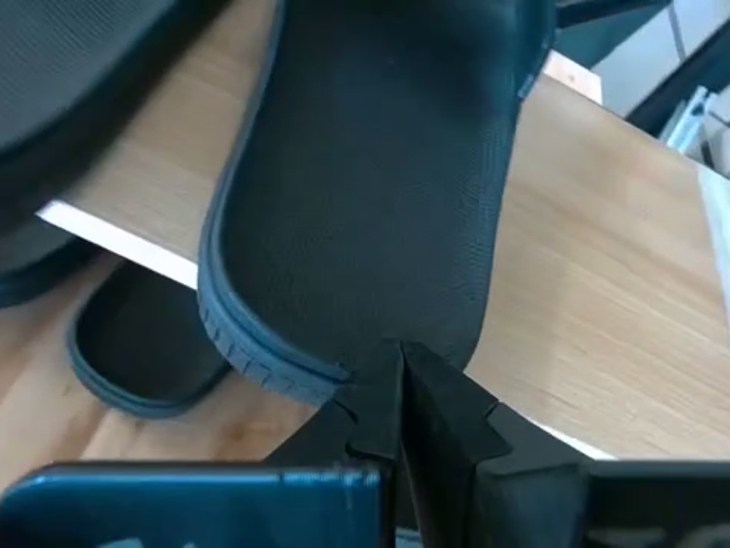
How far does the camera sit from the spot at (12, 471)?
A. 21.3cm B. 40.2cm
A
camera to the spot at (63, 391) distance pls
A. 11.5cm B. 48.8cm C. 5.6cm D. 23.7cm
D
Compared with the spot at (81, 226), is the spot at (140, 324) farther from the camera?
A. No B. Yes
B
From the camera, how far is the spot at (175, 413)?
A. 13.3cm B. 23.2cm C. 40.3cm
B
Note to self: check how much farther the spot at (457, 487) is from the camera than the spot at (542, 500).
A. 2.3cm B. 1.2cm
A
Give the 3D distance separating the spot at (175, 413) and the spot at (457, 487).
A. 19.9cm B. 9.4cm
A
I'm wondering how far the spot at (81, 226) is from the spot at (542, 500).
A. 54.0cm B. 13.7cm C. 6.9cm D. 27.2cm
B
